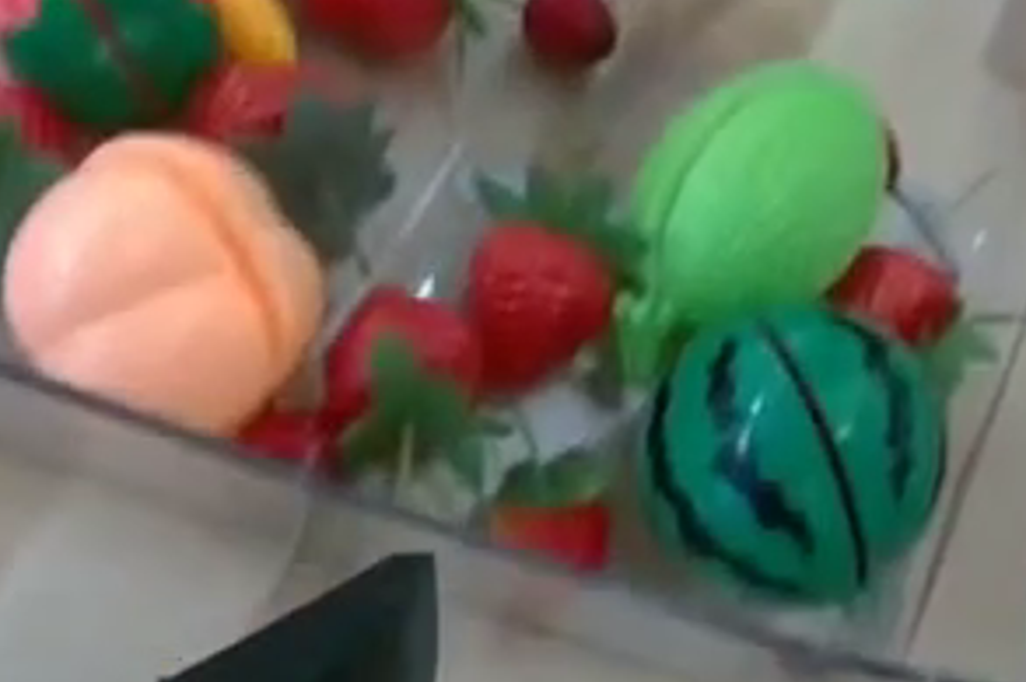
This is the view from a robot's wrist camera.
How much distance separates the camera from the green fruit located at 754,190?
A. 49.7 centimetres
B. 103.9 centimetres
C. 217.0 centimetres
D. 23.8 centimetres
D. 23.8 centimetres
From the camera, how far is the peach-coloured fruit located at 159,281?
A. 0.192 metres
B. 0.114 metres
A. 0.192 metres
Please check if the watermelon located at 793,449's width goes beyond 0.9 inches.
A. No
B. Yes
B. Yes
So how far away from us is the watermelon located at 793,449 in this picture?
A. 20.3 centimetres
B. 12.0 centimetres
A. 20.3 centimetres
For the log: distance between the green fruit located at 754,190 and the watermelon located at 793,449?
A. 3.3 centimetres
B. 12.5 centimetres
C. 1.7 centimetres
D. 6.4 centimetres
D. 6.4 centimetres
